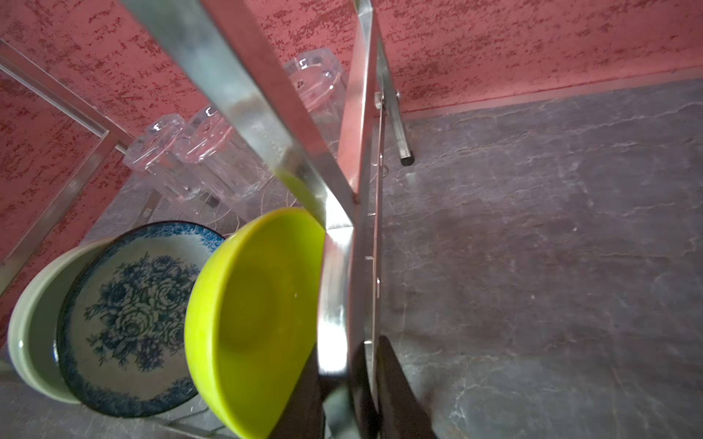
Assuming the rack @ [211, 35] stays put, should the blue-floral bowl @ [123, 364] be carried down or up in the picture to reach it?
up

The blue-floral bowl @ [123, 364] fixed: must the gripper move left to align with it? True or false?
True

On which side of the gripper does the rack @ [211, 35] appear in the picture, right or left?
left

